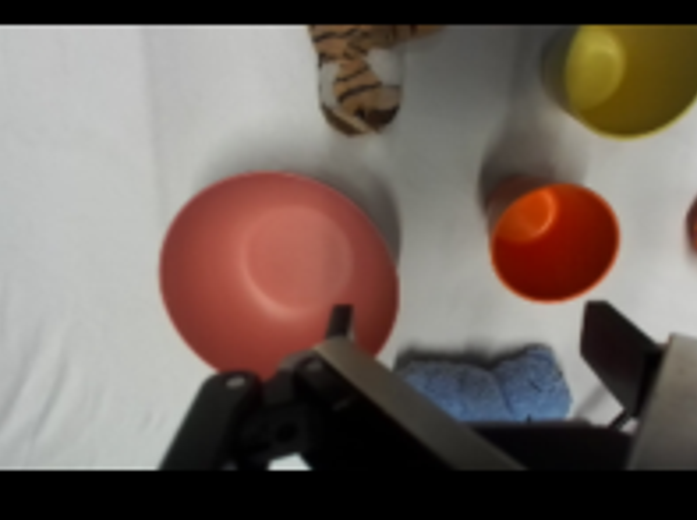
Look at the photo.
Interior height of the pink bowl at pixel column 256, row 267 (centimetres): 5
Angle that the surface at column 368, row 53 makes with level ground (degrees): 23
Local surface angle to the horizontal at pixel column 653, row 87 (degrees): 78
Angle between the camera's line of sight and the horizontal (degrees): 68
